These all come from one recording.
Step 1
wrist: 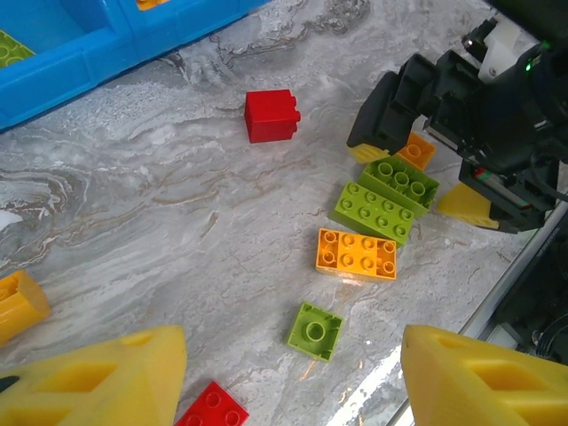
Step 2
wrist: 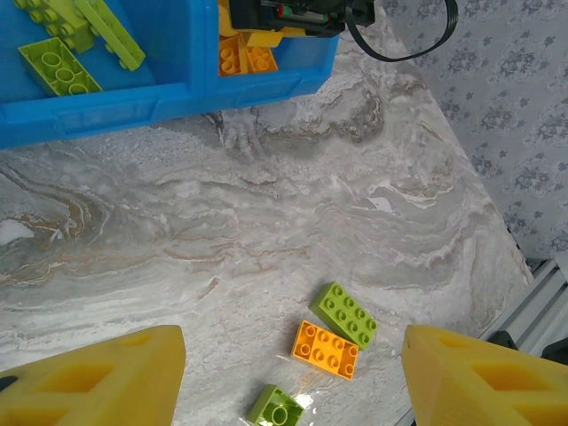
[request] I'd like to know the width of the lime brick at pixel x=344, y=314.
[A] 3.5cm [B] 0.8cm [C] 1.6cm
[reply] [A]
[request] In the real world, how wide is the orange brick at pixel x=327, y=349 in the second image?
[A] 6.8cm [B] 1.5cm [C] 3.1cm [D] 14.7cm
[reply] [C]
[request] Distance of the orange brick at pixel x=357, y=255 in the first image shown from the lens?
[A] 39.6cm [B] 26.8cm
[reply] [B]
